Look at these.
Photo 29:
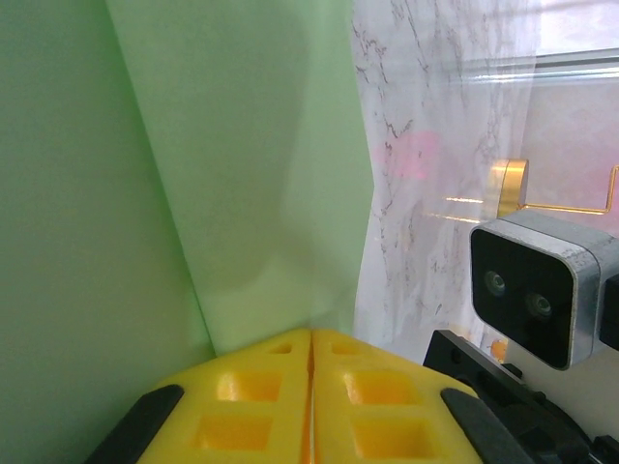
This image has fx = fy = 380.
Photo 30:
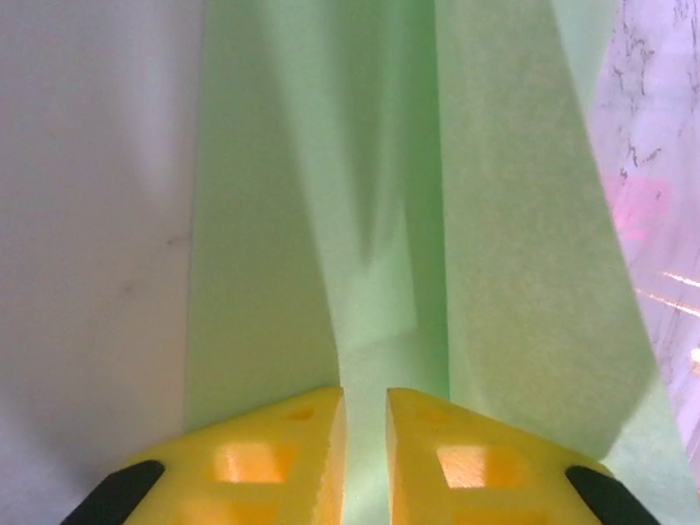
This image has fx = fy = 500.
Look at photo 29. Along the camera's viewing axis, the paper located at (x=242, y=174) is 8 cm out.
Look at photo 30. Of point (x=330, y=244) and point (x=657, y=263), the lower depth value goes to point (x=330, y=244).
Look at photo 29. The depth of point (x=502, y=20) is 31 cm.
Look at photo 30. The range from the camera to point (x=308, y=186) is 7 cm.
